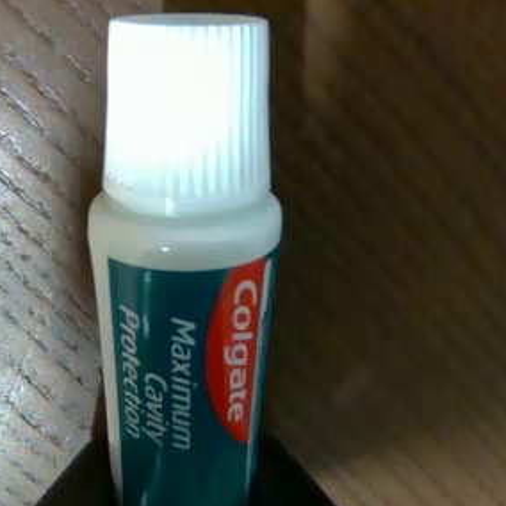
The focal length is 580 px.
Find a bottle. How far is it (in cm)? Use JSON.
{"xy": [184, 228], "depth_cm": 6.4}
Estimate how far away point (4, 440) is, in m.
0.095
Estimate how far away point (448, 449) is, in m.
0.097
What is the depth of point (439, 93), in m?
0.075
